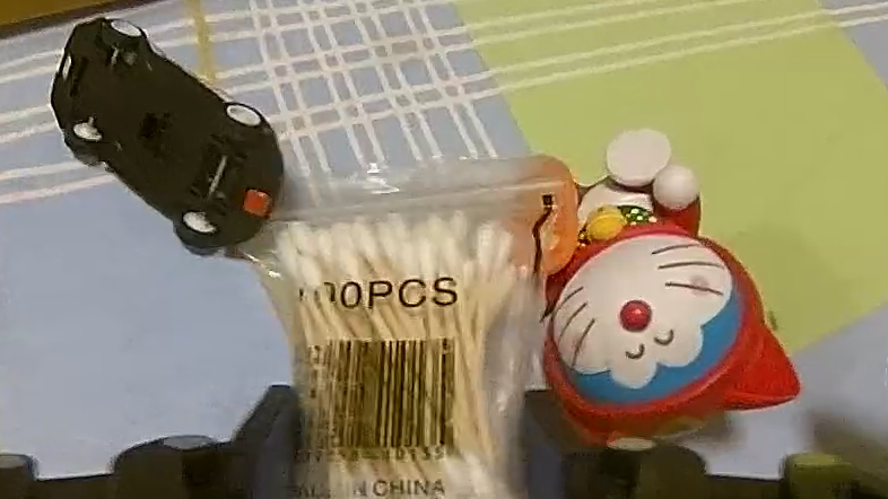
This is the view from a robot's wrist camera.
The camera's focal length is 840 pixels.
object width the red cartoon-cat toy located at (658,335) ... 4.2 centimeters.
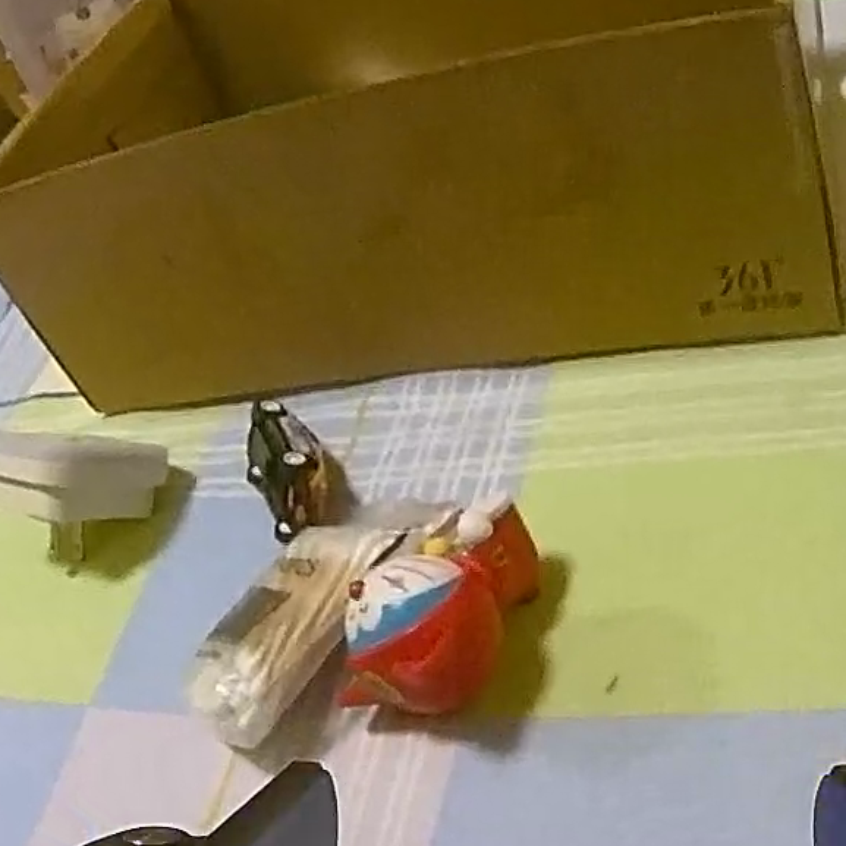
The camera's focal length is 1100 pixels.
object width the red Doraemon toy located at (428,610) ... 4.2 centimeters.
